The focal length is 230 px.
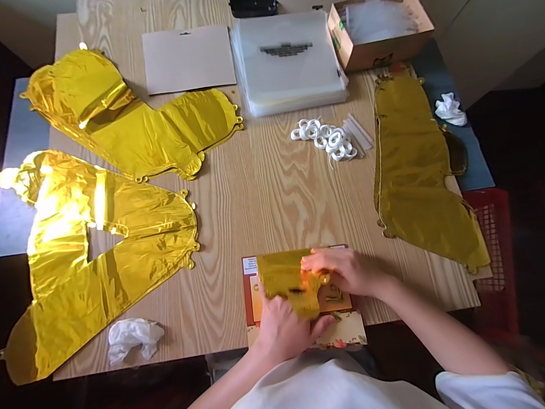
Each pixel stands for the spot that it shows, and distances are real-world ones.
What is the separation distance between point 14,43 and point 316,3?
3.076 feet

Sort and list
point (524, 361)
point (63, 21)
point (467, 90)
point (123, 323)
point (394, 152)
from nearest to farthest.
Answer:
point (123, 323), point (394, 152), point (63, 21), point (524, 361), point (467, 90)

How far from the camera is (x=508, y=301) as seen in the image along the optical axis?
2.387ft

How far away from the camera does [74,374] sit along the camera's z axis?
0.37 metres

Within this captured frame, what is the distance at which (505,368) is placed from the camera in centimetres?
31.3

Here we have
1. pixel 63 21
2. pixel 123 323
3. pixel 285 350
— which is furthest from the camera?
pixel 63 21

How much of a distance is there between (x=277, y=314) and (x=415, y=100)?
0.55 meters

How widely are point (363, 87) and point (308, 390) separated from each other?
56.8cm

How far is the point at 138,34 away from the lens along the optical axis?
55.6 centimetres

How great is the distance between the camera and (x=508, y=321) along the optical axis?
0.72m

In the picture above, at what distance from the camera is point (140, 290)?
0.41 meters

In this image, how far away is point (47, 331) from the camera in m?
0.39

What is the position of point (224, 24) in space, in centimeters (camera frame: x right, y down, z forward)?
(-11.8, -43.8, 56.8)

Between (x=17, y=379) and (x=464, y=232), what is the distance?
0.82 metres

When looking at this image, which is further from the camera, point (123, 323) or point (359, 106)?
point (359, 106)

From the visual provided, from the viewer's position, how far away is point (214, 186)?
18.16 inches

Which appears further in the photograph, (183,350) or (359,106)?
(359,106)

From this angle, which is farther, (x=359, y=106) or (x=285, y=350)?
(x=359, y=106)

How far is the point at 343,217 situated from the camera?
451 millimetres

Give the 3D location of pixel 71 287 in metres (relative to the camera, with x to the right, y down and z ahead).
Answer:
(-0.348, 0.143, 0.404)

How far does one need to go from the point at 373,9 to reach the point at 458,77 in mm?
1192

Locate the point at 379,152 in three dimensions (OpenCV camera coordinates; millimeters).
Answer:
(224, -110, 488)

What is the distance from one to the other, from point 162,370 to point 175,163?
2.112 ft
